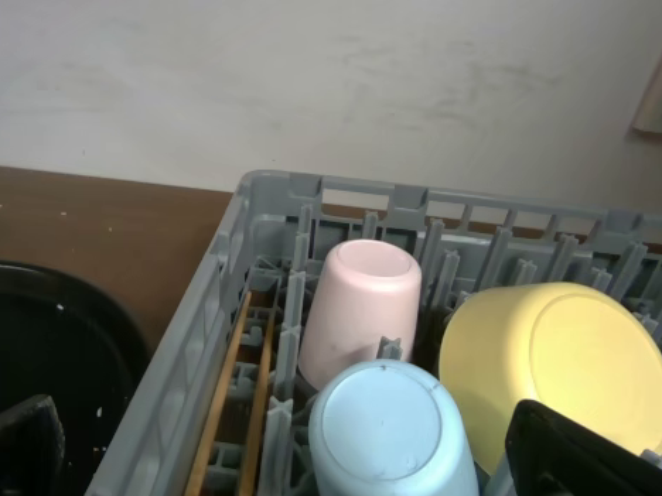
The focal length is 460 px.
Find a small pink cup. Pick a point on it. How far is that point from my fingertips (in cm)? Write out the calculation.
Where the fingertips would meet: at (276, 421), depth ≈ 9.5 cm
Small pink cup: at (364, 305), depth ≈ 25.8 cm
Ahead = object depth − fingertip depth = 25.8 − 9.5 = 16.3 cm
Right of the fingertips ≈ 4.9 cm
Down from the fingertips ≈ -0.5 cm
Distance = √(ahead² + right² + down²) = √(16.3² + 4.9² + (-0.5)²) = 17.0 cm
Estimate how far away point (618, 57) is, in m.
0.510
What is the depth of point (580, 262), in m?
0.418
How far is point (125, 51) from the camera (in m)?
0.565
